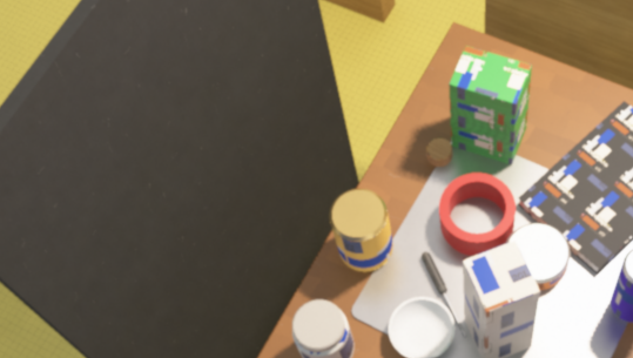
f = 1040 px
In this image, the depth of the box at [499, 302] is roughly 1.14 metres.
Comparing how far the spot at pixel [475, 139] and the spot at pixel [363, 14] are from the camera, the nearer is the spot at pixel [475, 139].
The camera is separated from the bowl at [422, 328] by 1.34 metres.
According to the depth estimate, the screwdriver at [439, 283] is 1.36 metres from the camera.
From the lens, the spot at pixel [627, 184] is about 1.38 metres away.
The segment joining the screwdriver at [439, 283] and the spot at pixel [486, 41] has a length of 0.40 metres.
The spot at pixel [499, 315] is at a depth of 1.16 metres.
